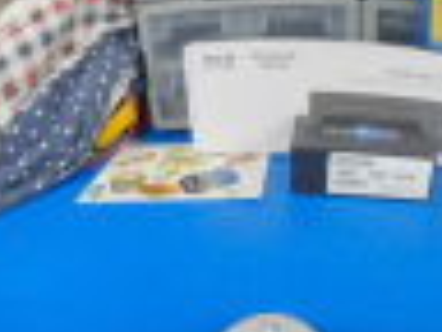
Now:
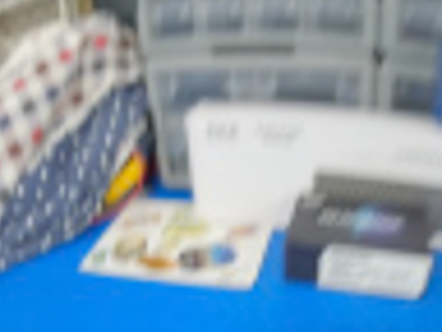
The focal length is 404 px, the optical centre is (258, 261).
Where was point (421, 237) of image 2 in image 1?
[421, 143]
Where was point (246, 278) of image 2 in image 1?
[252, 193]
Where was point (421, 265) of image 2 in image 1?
[425, 165]
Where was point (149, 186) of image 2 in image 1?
[140, 134]
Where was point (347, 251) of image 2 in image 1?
[352, 156]
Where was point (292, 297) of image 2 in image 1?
[300, 209]
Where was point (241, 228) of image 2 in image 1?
[239, 156]
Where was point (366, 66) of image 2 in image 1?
[351, 3]
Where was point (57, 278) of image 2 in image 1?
[52, 214]
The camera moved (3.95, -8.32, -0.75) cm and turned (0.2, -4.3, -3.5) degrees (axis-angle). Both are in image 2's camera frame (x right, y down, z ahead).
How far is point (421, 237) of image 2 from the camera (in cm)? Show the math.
Match in image 1: (421, 143)
Lens distortion: too large to triangulate
Depth ~ 36.8 cm
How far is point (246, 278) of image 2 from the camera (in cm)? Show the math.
Match in image 1: (252, 193)
Lens distortion: small
With the camera's turn undone = (252, 193) rotated by (-0.2, 4.3, 3.5) degrees = (286, 195)
Parallax in y = 195 - 278 = -83 px
Pixels from centre = 195 - 261 = -66 px
Depth = (focal length * move down - pixels from centre * move ahead) / parallax = (404 * (-8.32) - (-66) * (-0.75)) / (-83) = (-3361.28 - 49.5) / (-83) = -3410.78 / (-83) = 41.1 cm
